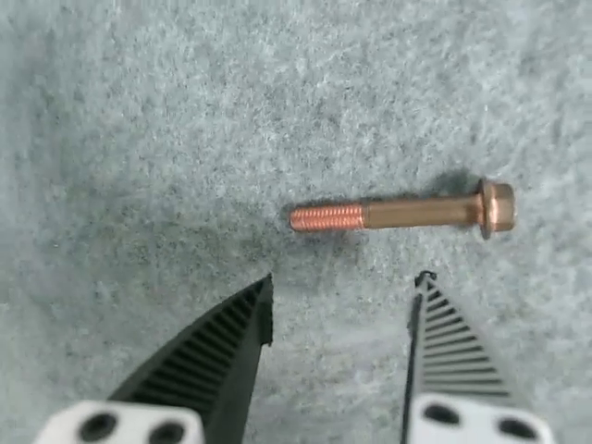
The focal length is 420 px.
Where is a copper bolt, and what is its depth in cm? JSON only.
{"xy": [397, 214], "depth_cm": 14.1}
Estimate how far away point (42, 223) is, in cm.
18.9
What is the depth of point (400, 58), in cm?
14.0
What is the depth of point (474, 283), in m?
0.147
